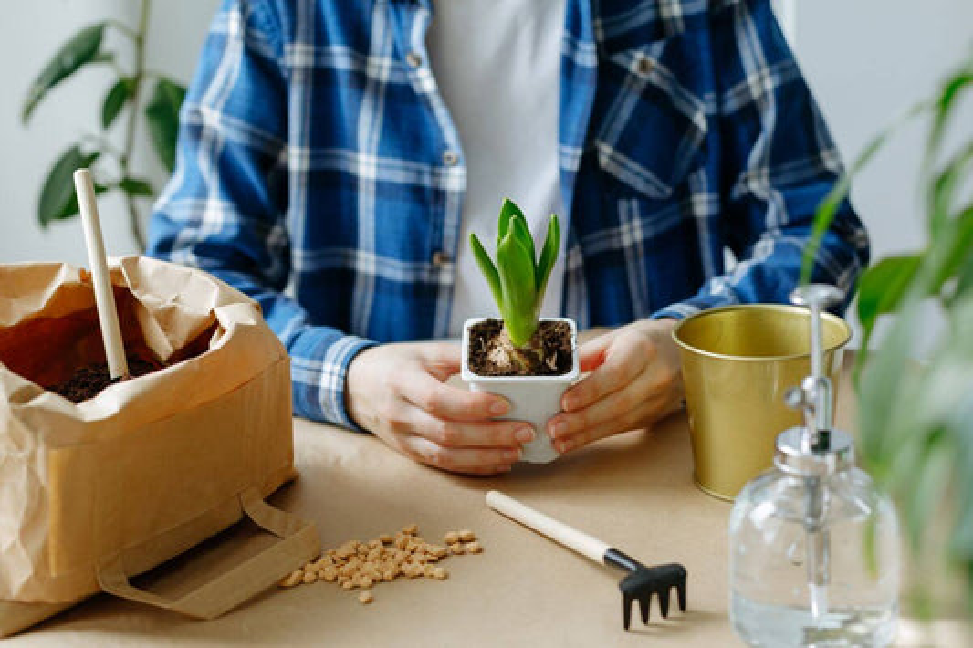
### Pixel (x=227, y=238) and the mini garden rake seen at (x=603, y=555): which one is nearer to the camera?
mini garden rake seen at (x=603, y=555)

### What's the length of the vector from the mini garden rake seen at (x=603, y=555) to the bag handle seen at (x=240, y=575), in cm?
22.9

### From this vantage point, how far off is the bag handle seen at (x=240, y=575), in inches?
44.4

